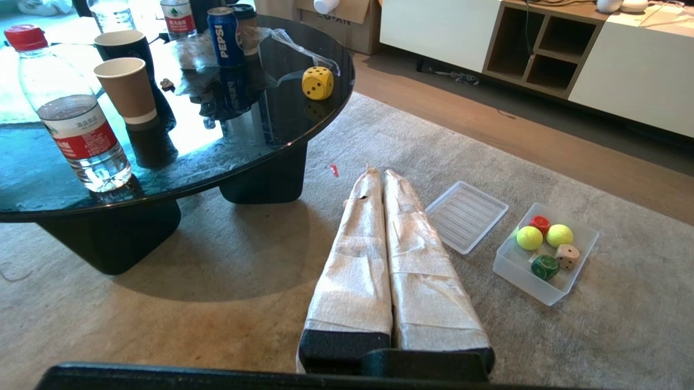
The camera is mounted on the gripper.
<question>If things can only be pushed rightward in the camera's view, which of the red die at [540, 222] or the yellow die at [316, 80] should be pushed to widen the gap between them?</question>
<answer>The red die.</answer>
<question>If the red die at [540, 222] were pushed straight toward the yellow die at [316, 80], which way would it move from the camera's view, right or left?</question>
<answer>Left.</answer>
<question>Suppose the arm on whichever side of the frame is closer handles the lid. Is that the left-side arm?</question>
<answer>Yes.</answer>
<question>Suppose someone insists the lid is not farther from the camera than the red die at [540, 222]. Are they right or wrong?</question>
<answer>Right.</answer>
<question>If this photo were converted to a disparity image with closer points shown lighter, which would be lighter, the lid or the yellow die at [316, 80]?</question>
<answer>The lid.</answer>
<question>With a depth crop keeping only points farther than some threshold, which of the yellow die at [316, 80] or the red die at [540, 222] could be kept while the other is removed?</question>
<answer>The red die.</answer>
